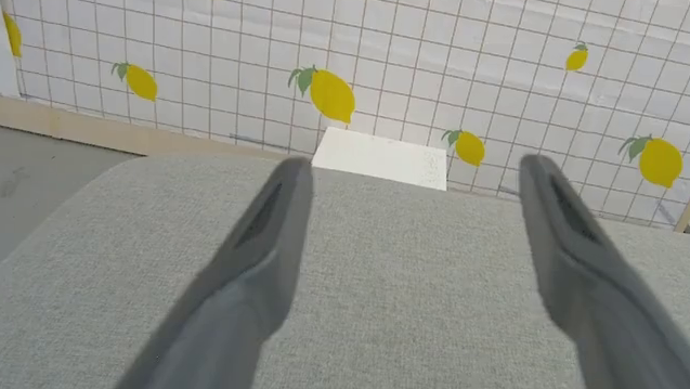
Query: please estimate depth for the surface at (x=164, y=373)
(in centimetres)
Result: 6.9 cm
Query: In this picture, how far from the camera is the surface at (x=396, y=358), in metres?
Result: 0.282 m
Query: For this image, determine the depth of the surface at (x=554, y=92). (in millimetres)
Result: 817 mm
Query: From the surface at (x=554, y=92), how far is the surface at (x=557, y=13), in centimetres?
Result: 12.8 cm
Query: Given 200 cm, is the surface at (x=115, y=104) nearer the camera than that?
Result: Yes
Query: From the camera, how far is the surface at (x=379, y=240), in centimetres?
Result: 35.8 cm
